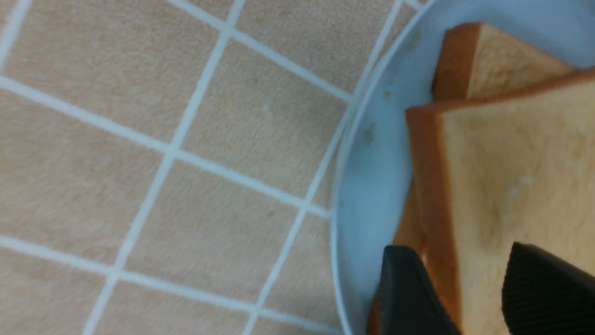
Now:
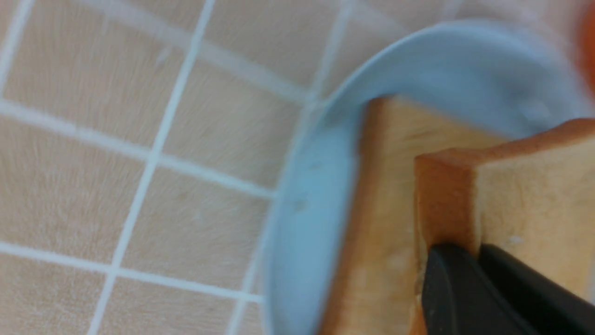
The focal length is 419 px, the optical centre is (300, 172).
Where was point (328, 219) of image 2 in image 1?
[406, 135]
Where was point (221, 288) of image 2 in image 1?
[283, 192]
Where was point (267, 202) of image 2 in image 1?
[343, 104]
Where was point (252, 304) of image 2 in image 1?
[313, 215]
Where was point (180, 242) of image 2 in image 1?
[245, 133]
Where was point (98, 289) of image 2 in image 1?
[154, 170]
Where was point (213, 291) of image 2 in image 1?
[273, 194]
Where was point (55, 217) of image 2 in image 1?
[115, 77]
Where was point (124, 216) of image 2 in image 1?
[190, 91]
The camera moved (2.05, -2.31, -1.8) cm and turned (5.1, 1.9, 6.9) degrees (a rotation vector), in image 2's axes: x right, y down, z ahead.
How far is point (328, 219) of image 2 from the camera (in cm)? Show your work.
In image 1: (406, 135)
Lens distortion: small
Corrected for the turn = (406, 135) rotated by (-5.1, -1.9, -6.9) degrees = (388, 161)
Shift in x = 388 - 328 = 60 px
Pixels from centre = 388 - 300 = 88 px
Depth = (focal length * move right - pixels from centre * move ahead) / shift = (419 * 2.05 - 88 * (-1.8)) / 60 = (858.95 - (-158.4)) / 60 = 1017.35 / 60 = 17.0 cm
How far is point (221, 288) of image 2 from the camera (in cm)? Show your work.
In image 1: (283, 192)
Lens distortion: small
Corrected for the turn = (283, 192) rotated by (-5.1, -1.9, -6.9) degrees = (274, 232)
Shift in y = 232 - 288 = -56 px
Pixels from centre = 232 - 172 = 60 px
Depth = (focal length * move down - pixels from centre * move ahead) / shift = (419 * (-2.31) - 60 * (-1.8)) / (-56) = (-967.89 - (-108)) / (-56) = -859.89 / (-56) = 15.4 cm
